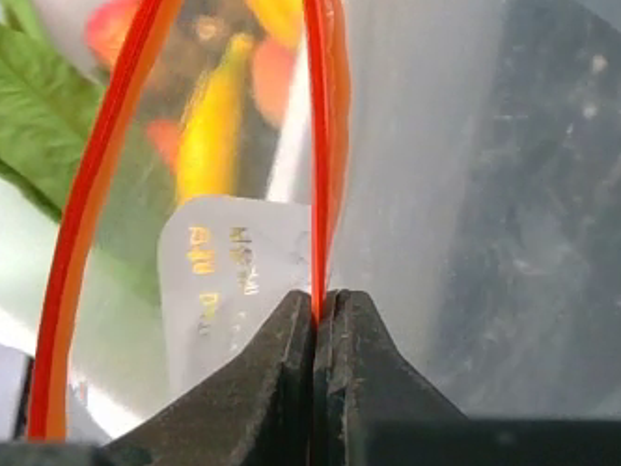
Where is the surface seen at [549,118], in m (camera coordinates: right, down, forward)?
(0.116, -0.056, 0.384)

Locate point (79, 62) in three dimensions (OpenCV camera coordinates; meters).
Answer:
(-0.140, -0.105, 0.502)

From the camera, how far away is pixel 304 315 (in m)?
0.14

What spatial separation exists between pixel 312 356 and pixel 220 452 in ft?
0.18

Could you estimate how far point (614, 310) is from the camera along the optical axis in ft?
1.15

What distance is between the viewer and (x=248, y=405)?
9.3 cm

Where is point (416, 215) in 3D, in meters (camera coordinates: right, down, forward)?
(0.051, -0.008, 0.383)

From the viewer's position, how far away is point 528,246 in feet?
1.27

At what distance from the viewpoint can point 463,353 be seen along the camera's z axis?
408mm

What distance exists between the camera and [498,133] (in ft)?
1.33

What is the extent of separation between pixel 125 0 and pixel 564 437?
47.8 cm

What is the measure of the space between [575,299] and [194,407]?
30.2 centimetres

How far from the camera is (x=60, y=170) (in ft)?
1.47

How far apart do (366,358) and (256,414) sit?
0.02m

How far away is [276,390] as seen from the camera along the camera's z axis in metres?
0.10

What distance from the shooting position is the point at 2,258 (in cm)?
52.5
